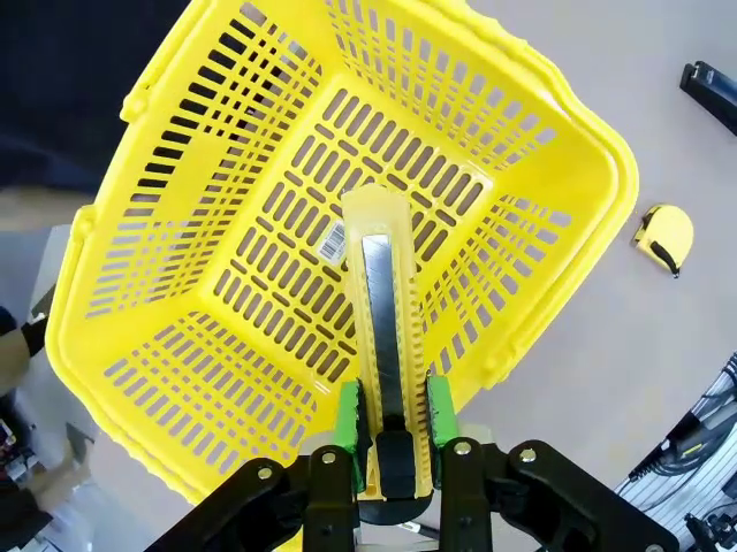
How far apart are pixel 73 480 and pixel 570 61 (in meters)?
2.474

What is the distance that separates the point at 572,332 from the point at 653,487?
0.475 meters

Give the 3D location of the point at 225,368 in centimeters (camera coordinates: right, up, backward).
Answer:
(-13.4, -8.3, -37.4)

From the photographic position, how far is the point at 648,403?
38.3 cm

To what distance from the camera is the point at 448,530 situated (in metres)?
0.076

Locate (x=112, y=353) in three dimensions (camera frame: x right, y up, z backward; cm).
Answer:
(-21.5, -6.2, -30.3)

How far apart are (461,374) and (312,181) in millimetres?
240

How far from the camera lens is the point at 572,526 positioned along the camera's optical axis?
0.249ft

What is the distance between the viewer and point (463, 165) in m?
0.356

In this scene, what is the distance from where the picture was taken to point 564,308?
377 mm

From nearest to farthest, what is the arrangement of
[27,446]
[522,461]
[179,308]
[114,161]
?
[522,461], [114,161], [179,308], [27,446]

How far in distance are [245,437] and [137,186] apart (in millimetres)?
219

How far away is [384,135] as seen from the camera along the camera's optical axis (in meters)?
0.366

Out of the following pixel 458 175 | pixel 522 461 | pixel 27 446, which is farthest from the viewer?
pixel 27 446

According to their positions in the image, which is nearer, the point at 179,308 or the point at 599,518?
the point at 599,518

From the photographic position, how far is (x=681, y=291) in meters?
0.352

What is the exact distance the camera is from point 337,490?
0.089 metres

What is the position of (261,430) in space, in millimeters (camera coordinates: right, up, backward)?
(-92, -132, -342)

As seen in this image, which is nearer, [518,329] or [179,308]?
[518,329]

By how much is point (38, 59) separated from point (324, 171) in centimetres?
28.9

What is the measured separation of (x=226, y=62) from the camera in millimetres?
247

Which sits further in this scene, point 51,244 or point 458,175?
point 51,244

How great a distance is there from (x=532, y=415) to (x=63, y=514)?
3.218 meters
